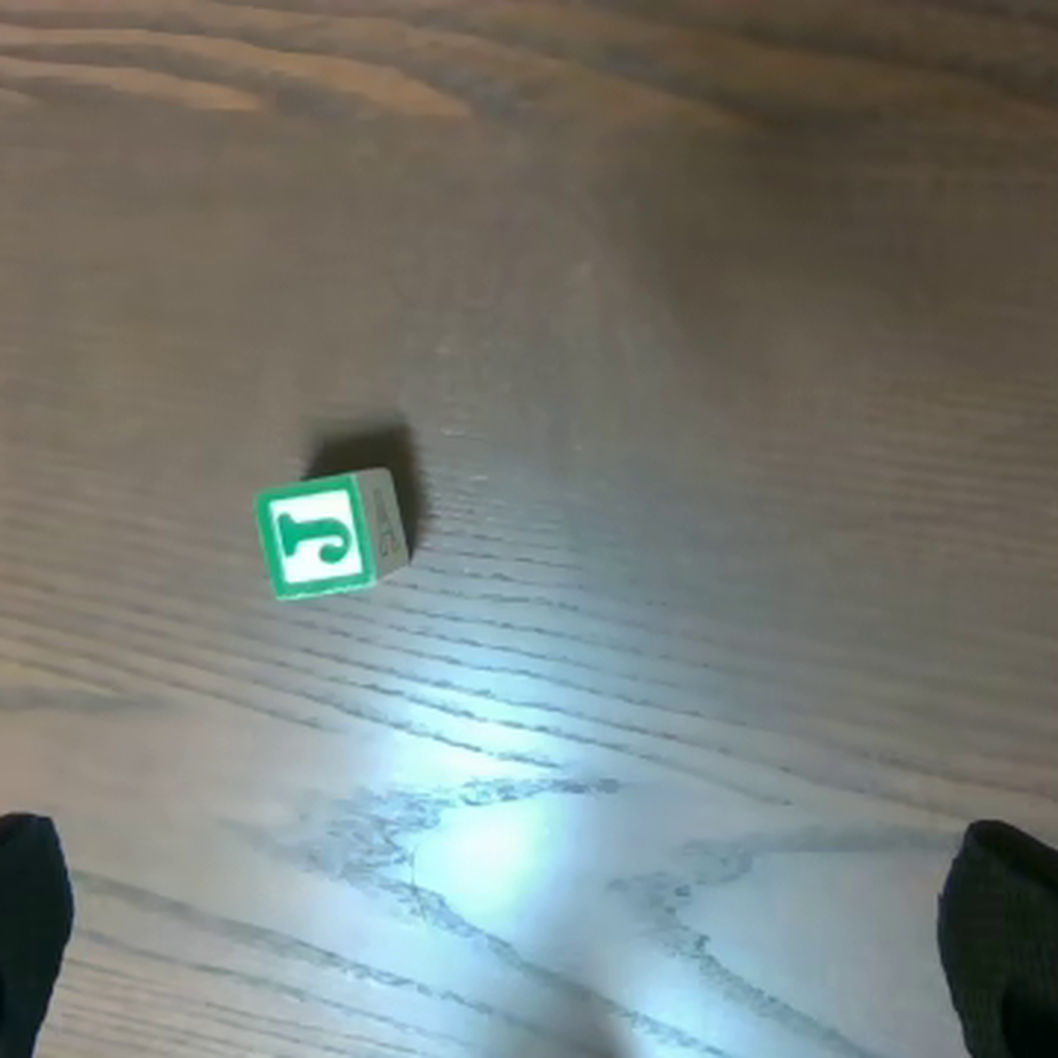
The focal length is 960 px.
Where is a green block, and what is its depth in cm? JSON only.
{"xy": [327, 515], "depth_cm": 24.6}
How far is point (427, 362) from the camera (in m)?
0.271
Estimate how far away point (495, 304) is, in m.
0.265
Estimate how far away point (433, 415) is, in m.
0.272
